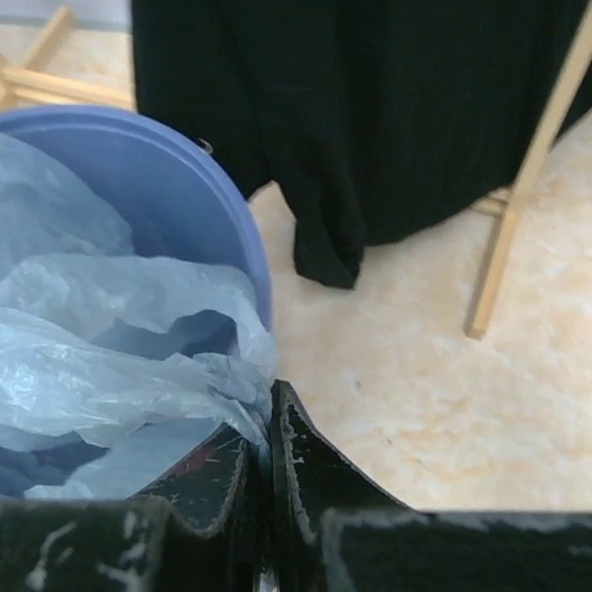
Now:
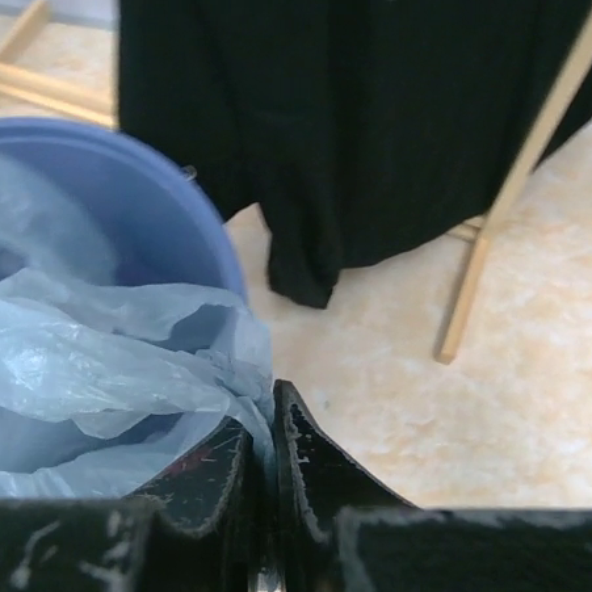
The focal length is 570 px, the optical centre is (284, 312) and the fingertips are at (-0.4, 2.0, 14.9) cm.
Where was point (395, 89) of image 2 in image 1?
[406, 60]
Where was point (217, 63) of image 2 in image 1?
[224, 37]
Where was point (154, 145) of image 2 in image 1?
[170, 124]
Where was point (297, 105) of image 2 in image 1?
[306, 77]
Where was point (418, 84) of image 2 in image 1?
[428, 54]
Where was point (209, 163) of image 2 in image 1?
[225, 140]
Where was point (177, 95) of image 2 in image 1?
[189, 71]
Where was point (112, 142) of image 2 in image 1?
[131, 123]
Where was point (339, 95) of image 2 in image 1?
[349, 67]
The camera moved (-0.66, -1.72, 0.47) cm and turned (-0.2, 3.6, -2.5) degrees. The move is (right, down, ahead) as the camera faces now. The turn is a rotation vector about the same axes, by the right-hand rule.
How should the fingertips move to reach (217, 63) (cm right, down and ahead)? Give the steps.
In image 1: (224, 37)
Lens distortion: small
Without the rotation = (224, 37) rotated by (0.2, -3.6, 2.5) degrees = (200, 29)
Parallax in y = 29 - 63 = -34 px
Pixels from centre = 29 - 312 = -283 px
Depth = (focal length × move down - pixels from centre × move ahead) / parallax = (570 × (-1.72) - (-283) × 0.47) / (-34) = (-980.4 - (-133.01)) / (-34) = -847.39 / (-34) = 24.9 cm
Right of the camera = (x - centre x) × depth / focal length = (217 - 284) × 24.9 / 570 = -2.9 cm
Down from the camera = (y - centre y) × depth / focal length = (63 - 312) × 24.9 / 570 = -10.9 cm
From the fingertips = (right, down, depth) - fingertips = (-2.9, -10.9, 24.9) - (-0.4, 2.0, 14.9) = (-2.5, -12.9, 10.0) cm
Between the fingers? no
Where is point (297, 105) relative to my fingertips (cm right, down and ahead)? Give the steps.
In image 1: (306, 77)
Lens distortion: small
Without the rotation = (306, 77) rotated by (0.2, -3.6, 2.5) degrees = (280, 75)
Parallax in y = 75 - 105 = -30 px
Pixels from centre = 75 - 312 = -237 px
Depth = (focal length × move down - pixels from centre × move ahead) / parallax = (570 × (-1.72) - (-237) × 0.47) / (-30) = (-980.4 - (-111.39)) / (-30) = -869.01 / (-30) = 29.0 cm
Right of the camera = (x - centre x) × depth / focal length = (297 - 284) × 29.0 / 570 = 0.7 cm
Down from the camera = (y - centre y) × depth / focal length = (105 - 312) × 29.0 / 570 = -10.5 cm
From the fingertips = (right, down, depth) - fingertips = (0.7, -10.5, 29.0) - (-0.4, 2.0, 14.9) = (1.1, -12.5, 14.1) cm
Between the fingers? no
